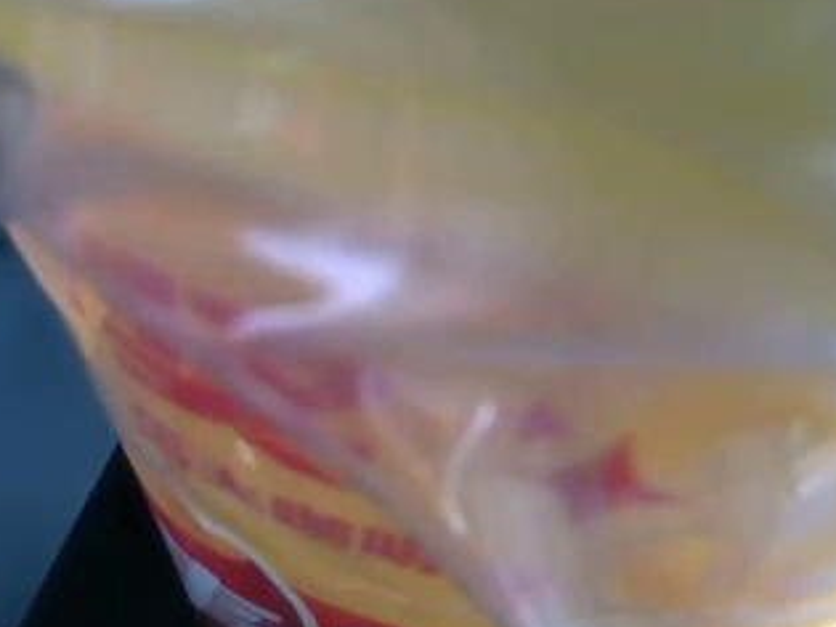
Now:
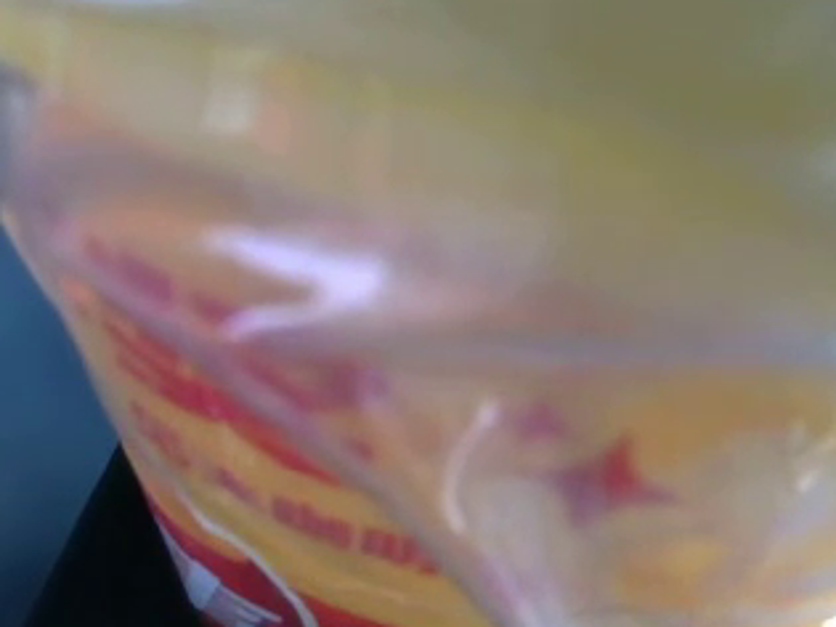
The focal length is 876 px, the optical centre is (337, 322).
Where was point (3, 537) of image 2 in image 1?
out of view
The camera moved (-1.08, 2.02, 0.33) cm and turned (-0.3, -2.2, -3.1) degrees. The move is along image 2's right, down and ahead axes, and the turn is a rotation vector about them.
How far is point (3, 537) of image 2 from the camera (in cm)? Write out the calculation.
Same point in image 1: out of view, so can't triangulate
Depth ≈ 33.4 cm
